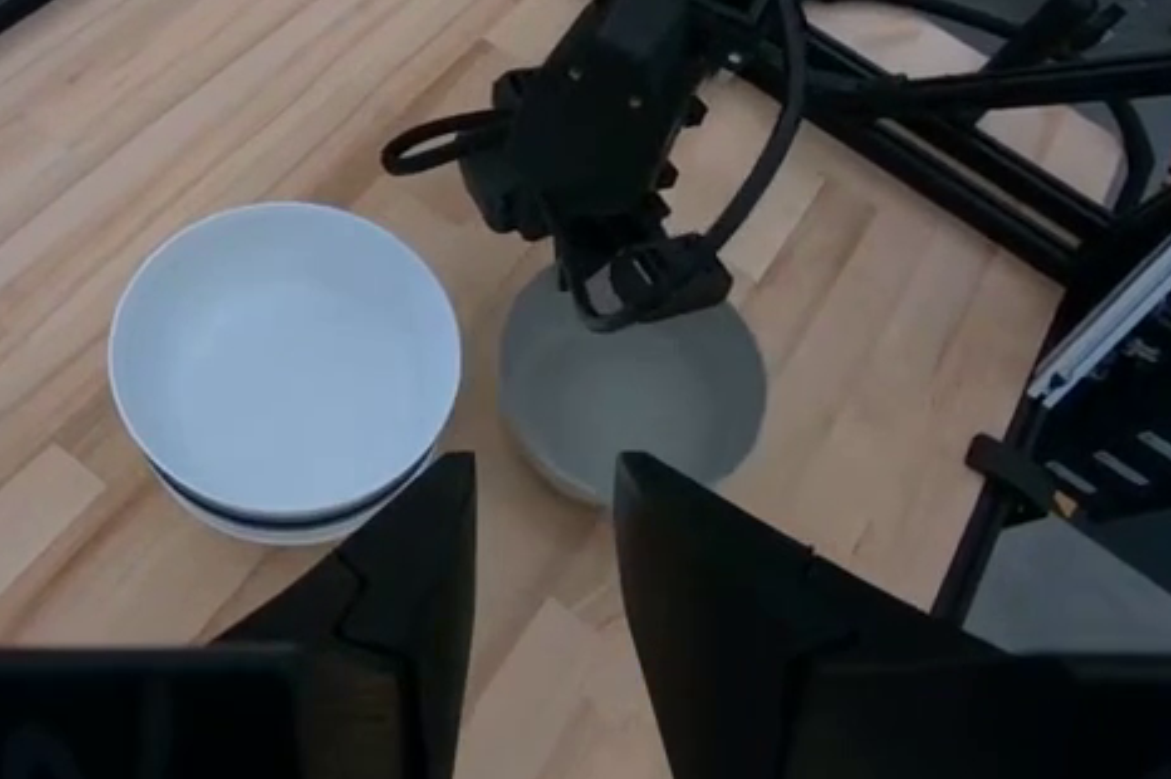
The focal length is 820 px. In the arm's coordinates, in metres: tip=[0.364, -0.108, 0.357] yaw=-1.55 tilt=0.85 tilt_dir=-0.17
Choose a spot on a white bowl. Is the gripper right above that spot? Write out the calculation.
White bowl: pixel (282, 348)
Where the gripper would land: (355, 702)
Error right in the image ≈ -0.055 m
Error up in the image ≈ 0.154 m
Image right, in the arm's axes = (cos(yaw), sin(yaw)) = (cos(-1.55), sin(-1.55)) = (0.021, -1.000)
Image up, in the arm's axes = (-sin(yaw), cos(yaw)) = (1.000, 0.021)
Move = error right * image right + error up * image up = -0.055 * (0.021, -1.000) + 0.154 * (1.000, 0.021) = (0.153, 0.058) m
Target = tip + move = (0.364, -0.108) + (0.153, 0.058) = (0.517, -0.050) m
Distance to move = sqrt(0.153^2 + 0.058^2) = 0.164 m
Lined up (within 0.02 m)? 0.164 >= 0.02, so no
